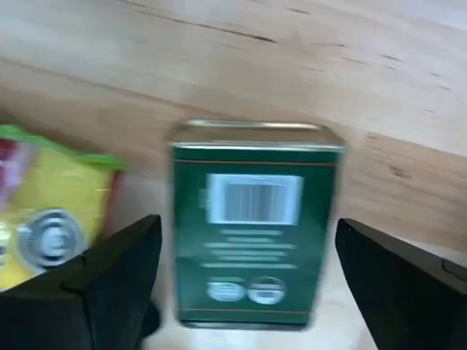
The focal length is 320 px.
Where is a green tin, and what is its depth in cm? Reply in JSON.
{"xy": [256, 168], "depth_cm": 10.6}
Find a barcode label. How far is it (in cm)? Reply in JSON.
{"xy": [256, 199], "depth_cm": 11.1}
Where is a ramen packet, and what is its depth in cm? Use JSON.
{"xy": [10, 192], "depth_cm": 11.4}
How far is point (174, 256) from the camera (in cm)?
12.0
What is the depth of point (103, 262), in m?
0.070
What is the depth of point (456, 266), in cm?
7.0
